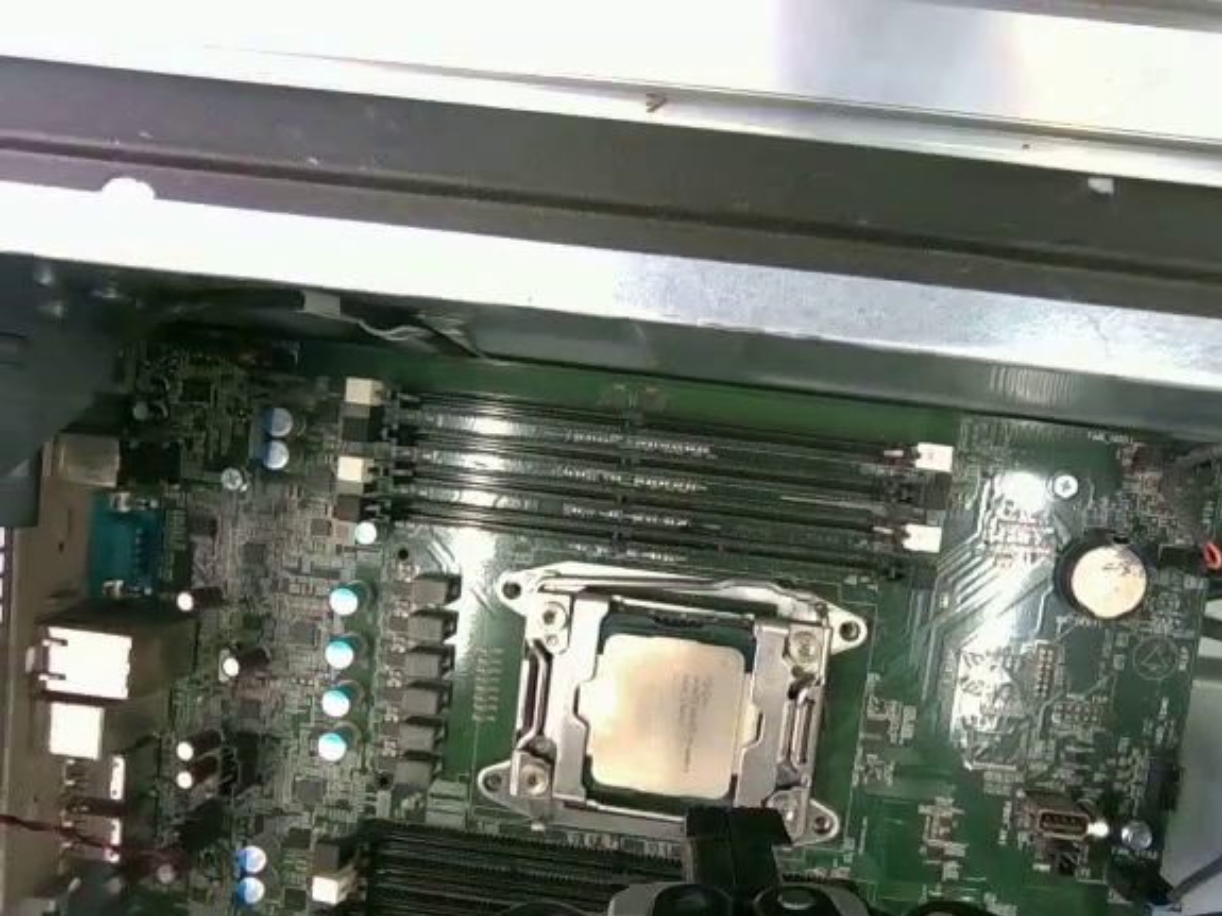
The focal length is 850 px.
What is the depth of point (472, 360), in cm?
23.0
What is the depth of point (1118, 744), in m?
0.23
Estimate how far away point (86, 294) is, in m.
0.18
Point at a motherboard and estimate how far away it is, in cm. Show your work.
Position in the image: (517, 611)
Opposite edges: (166, 674), (1191, 674)
Apparent size = 1191 − 166 = 1025 px
Real size ≈ 28.7 cm
Distance from the camera = focal length × real size / apparent size = 850 × 28.7 / 1025 = 23.8 cm
